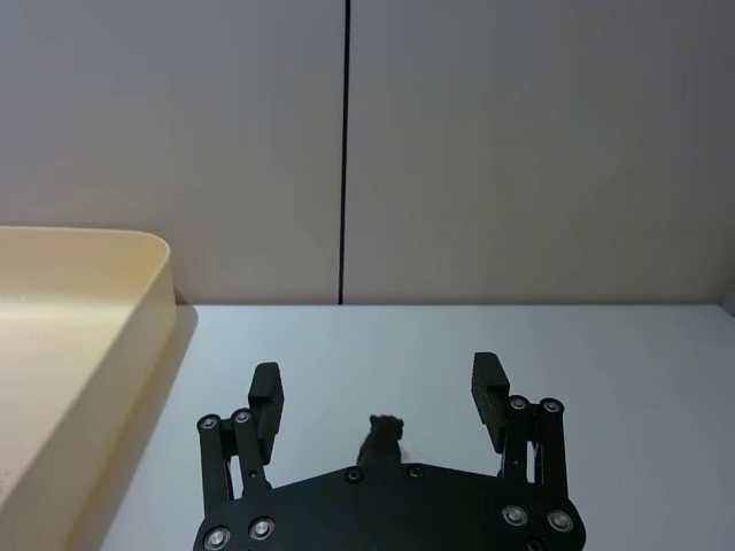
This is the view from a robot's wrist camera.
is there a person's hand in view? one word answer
no

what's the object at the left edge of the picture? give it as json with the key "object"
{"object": "cream-coloured tray or bin"}

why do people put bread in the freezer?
freezing it slows down mold and staling, so it keeps for longer.

Looking at this photo, what's the depth of pixel (146, 173)?
Approx. 38.4 cm

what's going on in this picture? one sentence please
a black robot gripper is open over a white surface with a small dark figure between its fingers, a cream-coloured tray or bin on the left, and pale panels behind.

depth check: pixel (572, 423) vs the small dark toy at (385, 434), which is farther
Pixel (572, 423)

